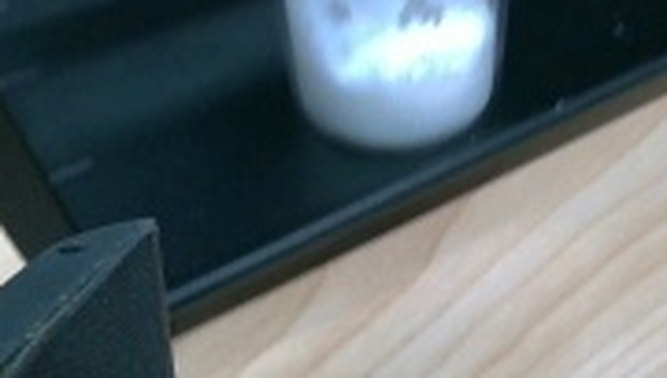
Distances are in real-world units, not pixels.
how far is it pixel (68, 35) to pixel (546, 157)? Approximately 15.3 cm.
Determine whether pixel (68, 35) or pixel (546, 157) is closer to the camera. Pixel (546, 157).
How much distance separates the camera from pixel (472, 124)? Approximately 21.9 cm.
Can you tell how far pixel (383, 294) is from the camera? Approximately 20.3 cm.
